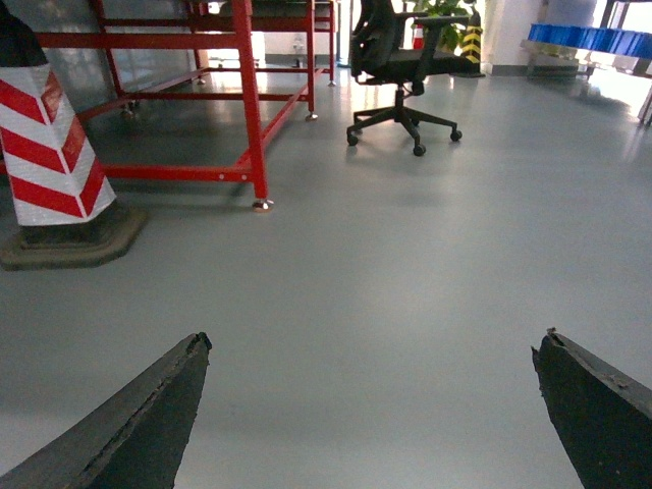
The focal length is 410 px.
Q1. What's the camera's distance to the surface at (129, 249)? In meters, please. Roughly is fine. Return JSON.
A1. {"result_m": 1.27}

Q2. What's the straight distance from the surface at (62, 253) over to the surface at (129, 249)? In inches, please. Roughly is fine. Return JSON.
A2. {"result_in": 7}

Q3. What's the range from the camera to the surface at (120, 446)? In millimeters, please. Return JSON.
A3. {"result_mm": 70}

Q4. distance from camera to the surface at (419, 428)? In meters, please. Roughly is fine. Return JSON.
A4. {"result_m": 0.74}

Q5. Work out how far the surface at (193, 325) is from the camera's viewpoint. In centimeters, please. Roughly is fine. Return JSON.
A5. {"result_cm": 97}

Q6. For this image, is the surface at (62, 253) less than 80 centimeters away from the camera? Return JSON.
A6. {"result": false}

